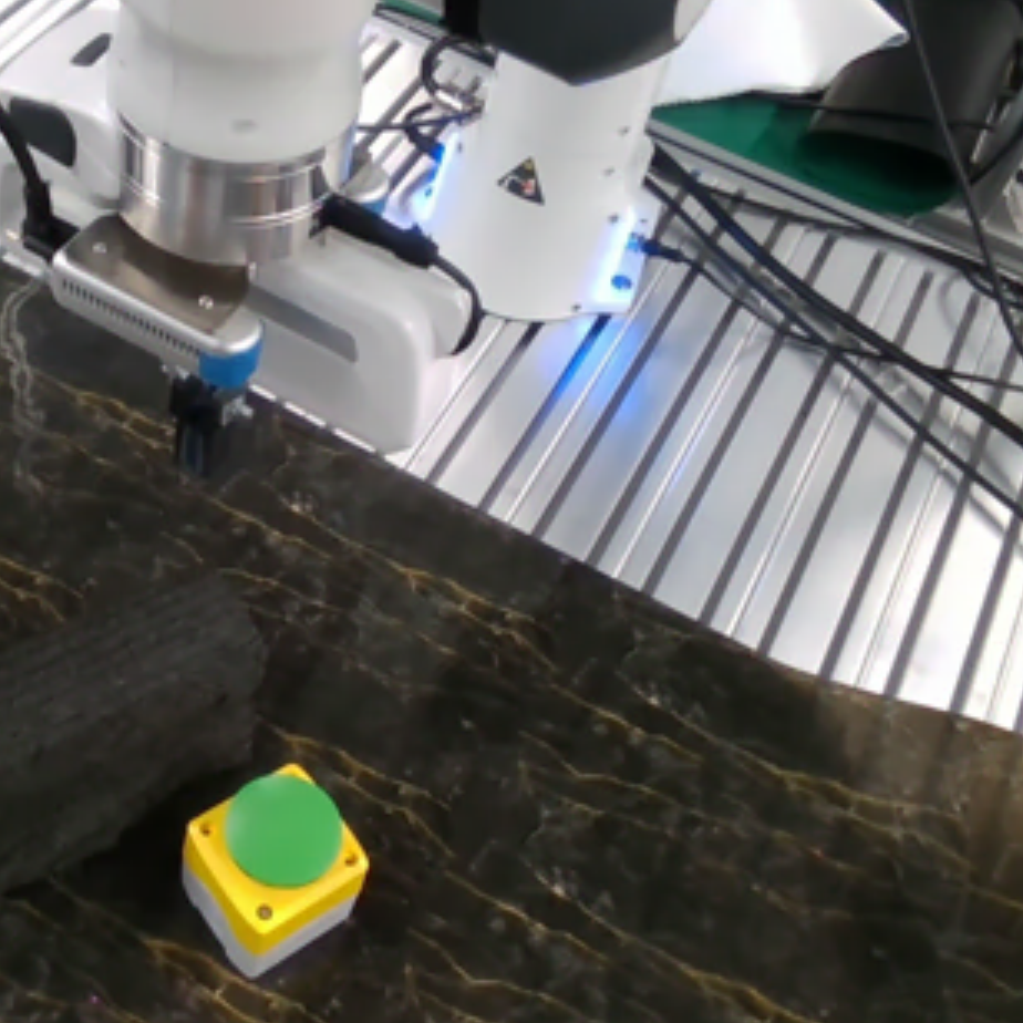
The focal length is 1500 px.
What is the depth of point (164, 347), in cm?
62.2
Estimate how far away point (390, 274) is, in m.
0.535
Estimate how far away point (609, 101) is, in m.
0.984
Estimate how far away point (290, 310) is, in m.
0.553
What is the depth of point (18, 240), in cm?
61.3
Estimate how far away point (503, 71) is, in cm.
102.1
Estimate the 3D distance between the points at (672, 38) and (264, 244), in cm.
15.1
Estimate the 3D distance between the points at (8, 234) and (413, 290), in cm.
18.2
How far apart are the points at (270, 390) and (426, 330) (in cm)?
7.7
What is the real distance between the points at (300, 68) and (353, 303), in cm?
9.6
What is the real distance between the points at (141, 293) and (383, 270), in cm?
10.9
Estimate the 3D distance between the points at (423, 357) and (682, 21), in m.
0.142
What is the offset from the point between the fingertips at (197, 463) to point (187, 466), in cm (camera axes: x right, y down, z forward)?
-0.4, 0.2, -1.0
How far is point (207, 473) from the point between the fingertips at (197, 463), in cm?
1.4
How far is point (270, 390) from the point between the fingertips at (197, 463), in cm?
10.5
